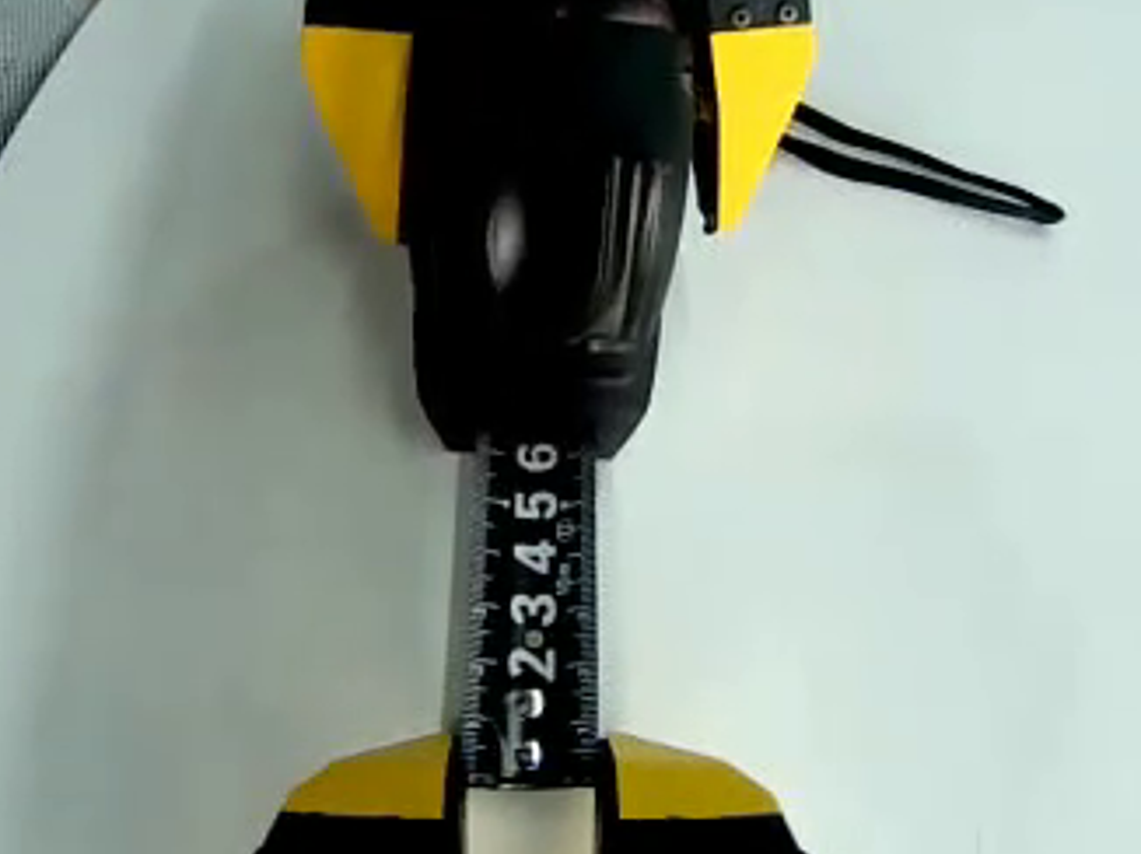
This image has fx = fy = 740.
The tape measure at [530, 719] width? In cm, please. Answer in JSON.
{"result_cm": 2.2}
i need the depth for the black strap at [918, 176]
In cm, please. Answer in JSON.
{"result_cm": 18.4}
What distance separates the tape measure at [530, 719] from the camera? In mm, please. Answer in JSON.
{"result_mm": 115}
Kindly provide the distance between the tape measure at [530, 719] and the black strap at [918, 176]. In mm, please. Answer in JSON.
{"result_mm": 174}
